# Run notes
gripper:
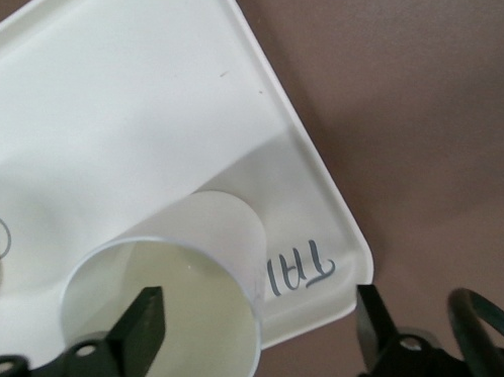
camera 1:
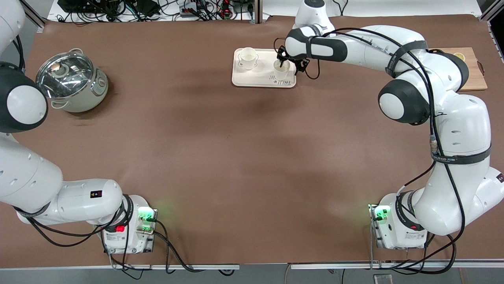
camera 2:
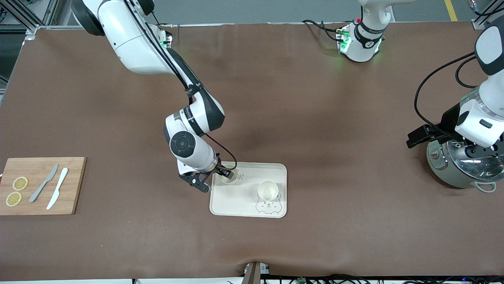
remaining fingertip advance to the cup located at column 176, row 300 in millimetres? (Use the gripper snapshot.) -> About 35 millimetres.
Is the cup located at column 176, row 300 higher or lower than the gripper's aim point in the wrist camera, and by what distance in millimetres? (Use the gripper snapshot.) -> Down: 19 millimetres.
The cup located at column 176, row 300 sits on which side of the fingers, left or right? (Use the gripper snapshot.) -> Left.
